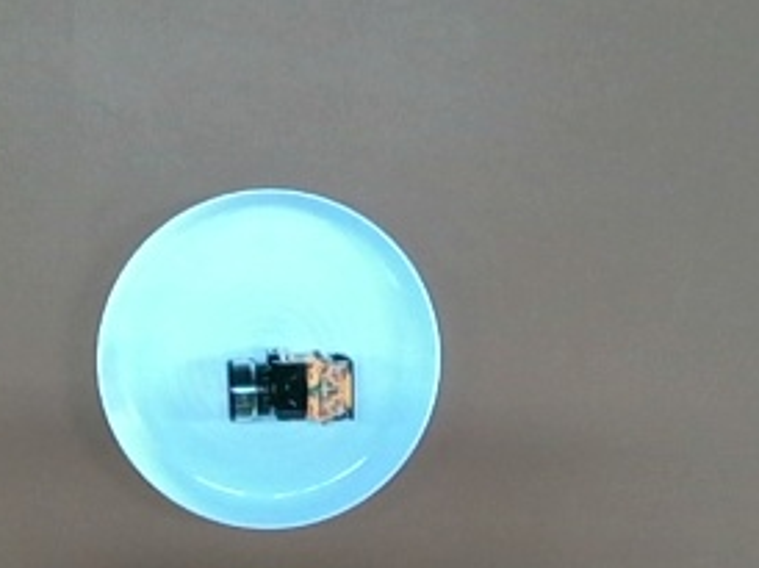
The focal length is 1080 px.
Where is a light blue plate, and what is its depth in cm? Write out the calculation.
Position in the image: (250, 272)
Opposite edges: (98, 358), (439, 358)
Span in the image = 439 − 98 = 341 px
True span ≈ 18.5 cm
Distance = focal length × true span ÷ span in the image = 1080 × 18.5 ÷ 341 = 58.6 cm
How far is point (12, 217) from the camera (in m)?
0.582
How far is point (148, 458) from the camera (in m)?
0.596
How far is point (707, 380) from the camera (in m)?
0.601
